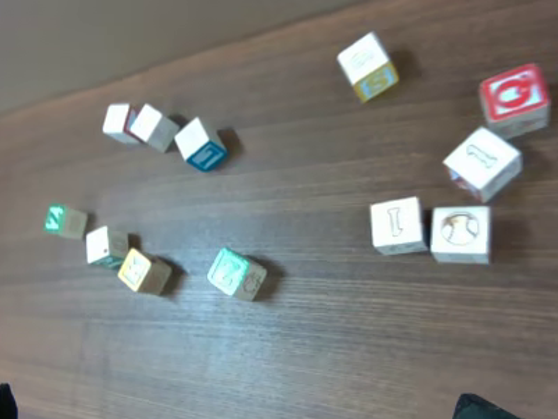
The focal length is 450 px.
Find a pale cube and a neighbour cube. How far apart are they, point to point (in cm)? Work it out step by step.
Pale cube: pixel (462, 223), depth ~ 26.9 cm
Neighbour cube: pixel (514, 98), depth ~ 27.0 cm
Offset across the image ~ 8.2 cm
Depth offset = 27.0 - 26.9 = 0.1 cm
Straight-line distance = sqrt(offset across the image**2 + depth offset**2) = sqrt(8.2**2 + 0.1**2) = 8.2 cm
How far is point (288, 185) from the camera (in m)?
0.373
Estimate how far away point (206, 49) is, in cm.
46.0
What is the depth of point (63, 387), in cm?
45.9
